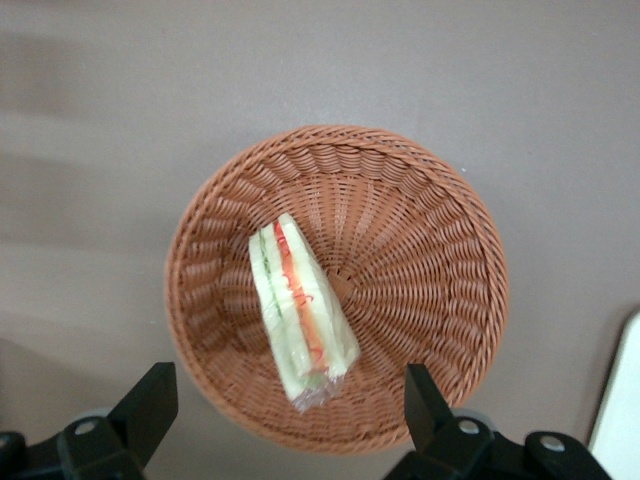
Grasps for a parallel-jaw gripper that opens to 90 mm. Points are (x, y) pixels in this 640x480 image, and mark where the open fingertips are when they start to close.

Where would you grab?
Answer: [[265, 356], [345, 313]]

